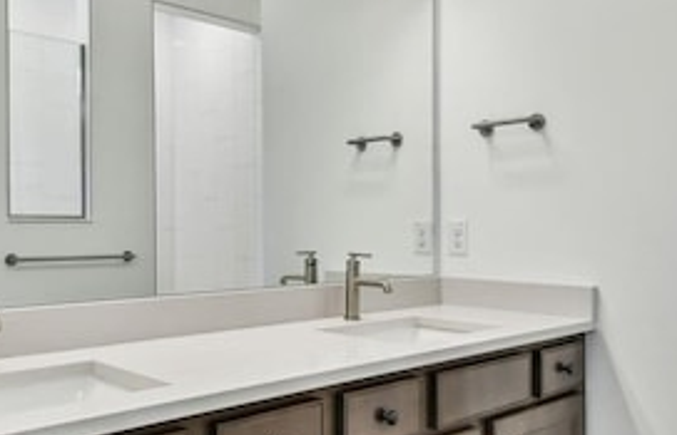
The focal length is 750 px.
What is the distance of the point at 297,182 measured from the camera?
224 cm

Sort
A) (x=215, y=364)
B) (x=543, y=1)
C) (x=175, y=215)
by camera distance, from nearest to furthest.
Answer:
(x=215, y=364), (x=175, y=215), (x=543, y=1)

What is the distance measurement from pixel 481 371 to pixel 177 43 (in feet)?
3.63

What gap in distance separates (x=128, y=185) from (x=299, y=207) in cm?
61

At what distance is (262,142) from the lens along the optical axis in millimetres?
2135

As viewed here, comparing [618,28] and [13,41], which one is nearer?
[13,41]

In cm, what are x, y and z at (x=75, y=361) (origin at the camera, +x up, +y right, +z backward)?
(-29, -53, -148)

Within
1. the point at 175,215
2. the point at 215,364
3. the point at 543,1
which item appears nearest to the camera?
the point at 215,364

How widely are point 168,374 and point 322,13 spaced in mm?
1347

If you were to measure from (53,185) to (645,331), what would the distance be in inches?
62.5

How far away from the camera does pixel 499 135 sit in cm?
242

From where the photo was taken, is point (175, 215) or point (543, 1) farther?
point (543, 1)

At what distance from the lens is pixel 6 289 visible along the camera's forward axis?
4.99ft

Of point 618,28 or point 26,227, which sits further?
point 618,28

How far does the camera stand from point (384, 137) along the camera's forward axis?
250 centimetres

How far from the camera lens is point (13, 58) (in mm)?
1565

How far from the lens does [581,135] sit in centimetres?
223

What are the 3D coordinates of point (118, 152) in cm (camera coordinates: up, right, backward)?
(15, -52, -174)

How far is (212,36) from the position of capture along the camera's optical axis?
77.6 inches

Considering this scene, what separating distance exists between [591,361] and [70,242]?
4.86ft

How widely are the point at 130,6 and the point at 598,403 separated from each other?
168 centimetres

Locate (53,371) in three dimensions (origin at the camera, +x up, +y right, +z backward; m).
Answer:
(-0.30, -0.56, -1.43)

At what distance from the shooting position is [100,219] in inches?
67.0
